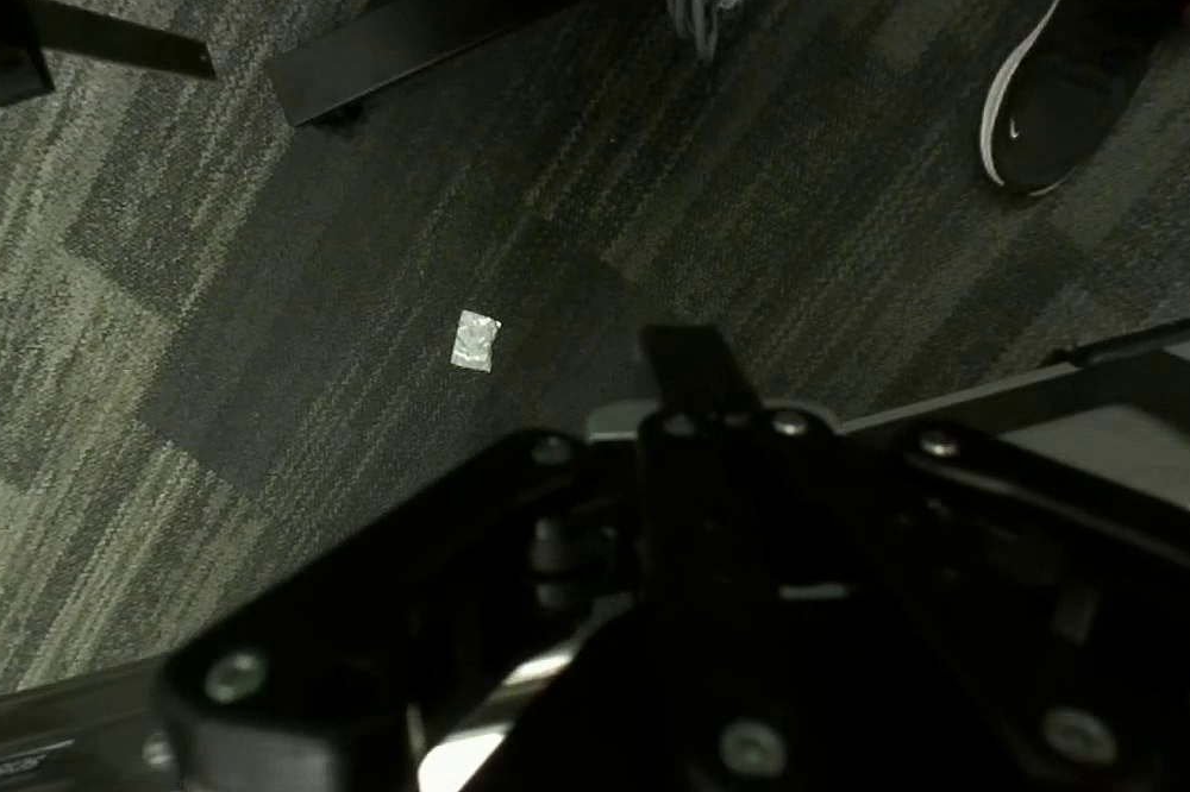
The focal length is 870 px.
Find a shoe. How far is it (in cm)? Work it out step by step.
Position in the image: (1076, 68)
Edge pixels: (1036, 27), (1137, 84)
Size in the image = √((1137 - 1036)² + (84 - 27)²) = 116 px
Physical size ≈ 11.3 cm
Depth = focal length × physical size / size in the image = 870 × 11.3 / 116 = 84.8 cm
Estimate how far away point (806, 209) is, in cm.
93.7
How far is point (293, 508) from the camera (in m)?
1.082
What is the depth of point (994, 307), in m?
0.920
